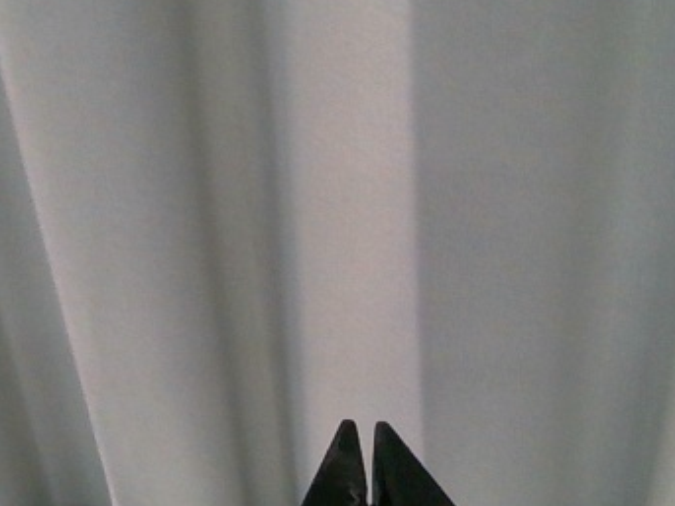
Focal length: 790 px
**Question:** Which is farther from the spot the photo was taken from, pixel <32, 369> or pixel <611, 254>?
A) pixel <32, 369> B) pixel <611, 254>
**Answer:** A

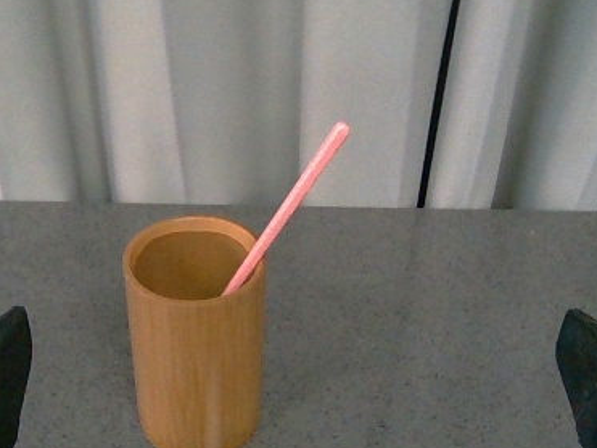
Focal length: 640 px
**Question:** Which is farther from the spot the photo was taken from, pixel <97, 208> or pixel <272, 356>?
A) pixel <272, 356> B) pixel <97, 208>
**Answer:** B

